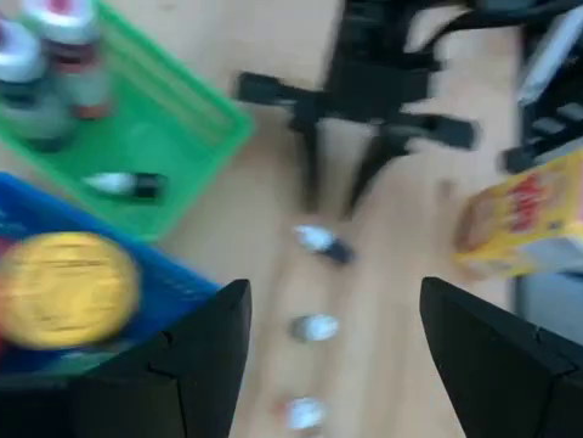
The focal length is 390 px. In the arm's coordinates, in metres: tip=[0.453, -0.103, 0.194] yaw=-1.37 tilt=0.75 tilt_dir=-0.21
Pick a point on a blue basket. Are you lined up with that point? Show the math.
Blue basket: at (6, 208)
Going straight down, the gripper lands at: (218, 330)
Error right in the picture ≈ -0.136 m
Error up in the picture ≈ 0.065 m
Picture right, in the arm's axes = (cos(yaw), sin(yaw)) = (cos(-1.37), sin(-1.37)) = (0.199, -0.980)
Picture up, in the arm's axes = (-sin(yaw), cos(yaw)) = (0.980, 0.199)
Move = error right · picture right + error up · picture up = -0.136 · (0.199, -0.980) + 0.065 · (0.980, 0.199) = (0.037, 0.146) m
New position = tip + move = (0.453, -0.103) + (0.037, 0.146) = (0.490, 0.043) m
Distance to move = √(0.037² + 0.146²) = 0.151 m
Lined up (within 0.02 m)? 0.151 ≥ 0.02, so no
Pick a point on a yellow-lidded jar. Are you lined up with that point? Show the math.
Yellow-lidded jar: at (60, 287)
Going straight down, the gripper lands at: (218, 330)
Error right in the picture ≈ -0.086 m
Error up in the picture ≈ 0.010 m
Picture right, in the arm's axes = (cos(yaw), sin(yaw)) = (cos(-1.37), sin(-1.37)) = (0.199, -0.980)
Picture up, in the arm's axes = (-sin(yaw), cos(yaw)) = (0.980, 0.199)
Move = error right · picture right + error up · picture up = -0.086 · (0.199, -0.980) + 0.010 · (0.980, 0.199) = (-0.007, 0.086) m
New position = tip + move = (0.453, -0.103) + (-0.007, 0.086) = (0.446, -0.017) m
Distance to move = √((-0.007)² + 0.086²) = 0.086 m
Lined up (within 0.02 m)? 0.086 ≥ 0.02, so no
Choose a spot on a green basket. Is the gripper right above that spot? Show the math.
Green basket: at (176, 129)
Going straight down, the gripper lands at: (218, 330)
Error right in the picture ≈ -0.044 m
Error up in the picture ≈ 0.151 m
Picture right, in the arm's axes = (cos(yaw), sin(yaw)) = (cos(-1.37), sin(-1.37)) = (0.199, -0.980)
Picture up, in the arm's axes = (-sin(yaw), cos(yaw)) = (0.980, 0.199)
Move = error right · picture right + error up · picture up = -0.044 · (0.199, -0.980) + 0.151 · (0.980, 0.199) = (0.139, 0.073) m
New position = tip + move = (0.453, -0.103) + (0.139, 0.073) = (0.592, -0.030) m
Distance to move = √(0.139² + 0.073²) = 0.157 m
Lined up (within 0.02 m)? 0.157 ≥ 0.02, so no
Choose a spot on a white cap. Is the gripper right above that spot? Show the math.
White cap: at (68, 28)
Going straight down, the gripper lands at: (218, 330)
Error right in the picture ≈ -0.106 m
Error up in the picture ≈ 0.147 m
Picture right, in the arm's axes = (cos(yaw), sin(yaw)) = (cos(-1.37), sin(-1.37)) = (0.199, -0.980)
Picture up, in the arm's axes = (-sin(yaw), cos(yaw)) = (0.980, 0.199)
Move = error right · picture right + error up · picture up = -0.106 · (0.199, -0.980) + 0.147 · (0.980, 0.199) = (0.123, 0.133) m
New position = tip + move = (0.453, -0.103) + (0.123, 0.133) = (0.576, 0.030) m
Distance to move = √(0.123² + 0.133²) = 0.181 m
Lined up (within 0.02 m)? 0.181 ≥ 0.02, so no
